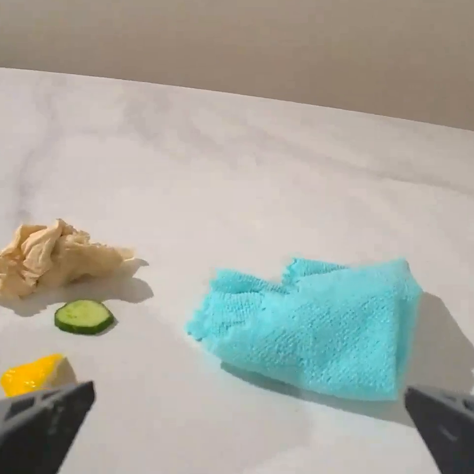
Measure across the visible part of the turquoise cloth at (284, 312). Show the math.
Actual size ≈ 11.4 cm
Edge pixels: (205, 297), (412, 336)
Size in pixels = √((412 - 205)² + (336 - 297)²) = 211 px
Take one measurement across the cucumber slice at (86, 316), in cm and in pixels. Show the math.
Actual size ≈ 3.1 cm
Edge pixels: (54, 316), (113, 316)
Size in pixels = 113 - 54 = 59 px
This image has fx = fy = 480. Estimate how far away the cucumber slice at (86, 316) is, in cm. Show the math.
Depth = focal length × actual size / size in pixels = 480 × 3.1 / 59 = 25.2 cm
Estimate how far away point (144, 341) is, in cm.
24.8
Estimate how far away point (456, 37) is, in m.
0.84
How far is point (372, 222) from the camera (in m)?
0.41
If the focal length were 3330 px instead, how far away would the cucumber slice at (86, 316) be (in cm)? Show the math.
Depth = focal length × actual size / size in pixels = 3330 × 3.1 / 59 = 175.0 cm
